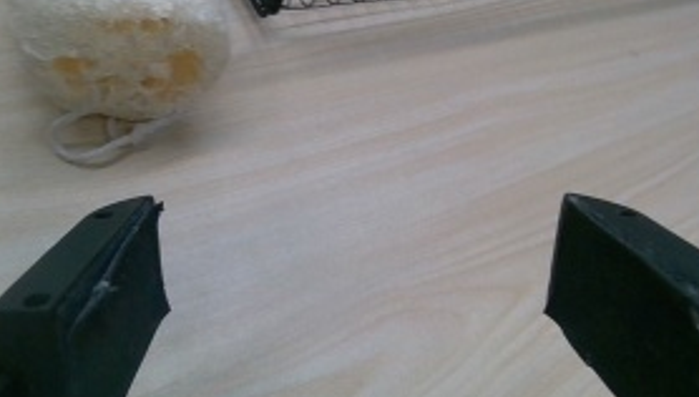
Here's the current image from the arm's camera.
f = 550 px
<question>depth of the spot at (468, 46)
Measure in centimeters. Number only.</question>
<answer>26.7</answer>
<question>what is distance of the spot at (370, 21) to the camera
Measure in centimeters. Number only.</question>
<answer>25.1</answer>
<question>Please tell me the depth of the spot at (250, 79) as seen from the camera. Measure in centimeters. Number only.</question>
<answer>20.9</answer>
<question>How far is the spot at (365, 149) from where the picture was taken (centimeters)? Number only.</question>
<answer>21.1</answer>
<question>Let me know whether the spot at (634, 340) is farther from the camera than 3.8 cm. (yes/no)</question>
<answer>yes</answer>
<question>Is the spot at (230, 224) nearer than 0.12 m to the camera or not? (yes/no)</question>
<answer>no</answer>
